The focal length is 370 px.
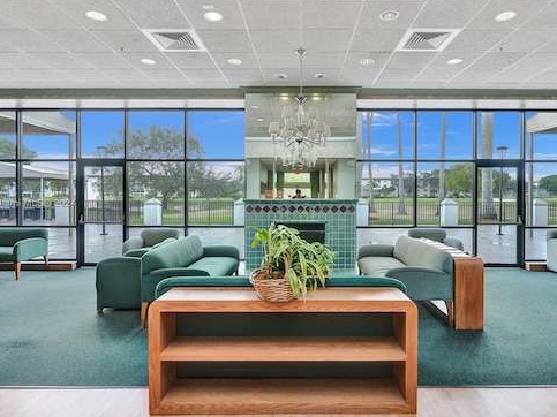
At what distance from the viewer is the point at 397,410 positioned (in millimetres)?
2318

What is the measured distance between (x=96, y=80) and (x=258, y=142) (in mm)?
2881

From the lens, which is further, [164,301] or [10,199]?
[10,199]

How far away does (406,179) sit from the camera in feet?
24.1

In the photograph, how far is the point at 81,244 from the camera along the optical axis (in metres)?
7.58

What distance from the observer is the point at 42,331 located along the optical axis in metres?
4.08

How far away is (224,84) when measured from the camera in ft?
21.4

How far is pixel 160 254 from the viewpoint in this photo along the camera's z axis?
4.28 m

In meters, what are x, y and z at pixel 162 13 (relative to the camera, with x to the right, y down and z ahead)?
(-1.23, -2.08, 4.03)

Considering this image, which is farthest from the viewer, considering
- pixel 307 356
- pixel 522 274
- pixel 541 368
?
pixel 522 274

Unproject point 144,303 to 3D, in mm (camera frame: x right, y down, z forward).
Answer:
(-1417, 1012, 4087)

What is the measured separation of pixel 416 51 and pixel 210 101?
12.4ft

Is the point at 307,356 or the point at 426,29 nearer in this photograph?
the point at 307,356

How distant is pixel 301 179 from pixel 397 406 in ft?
15.7

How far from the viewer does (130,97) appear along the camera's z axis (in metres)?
6.86

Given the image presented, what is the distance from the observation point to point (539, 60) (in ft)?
16.9

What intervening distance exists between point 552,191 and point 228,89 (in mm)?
6655

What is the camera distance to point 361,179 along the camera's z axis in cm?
737

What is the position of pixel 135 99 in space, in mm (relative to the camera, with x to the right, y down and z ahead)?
(-2582, -1982, 6925)

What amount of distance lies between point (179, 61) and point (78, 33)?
129 cm

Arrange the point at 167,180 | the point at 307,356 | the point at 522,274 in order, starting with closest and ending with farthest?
the point at 307,356 < the point at 522,274 < the point at 167,180

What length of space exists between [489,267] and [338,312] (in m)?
5.85

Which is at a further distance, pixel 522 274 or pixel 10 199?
pixel 10 199
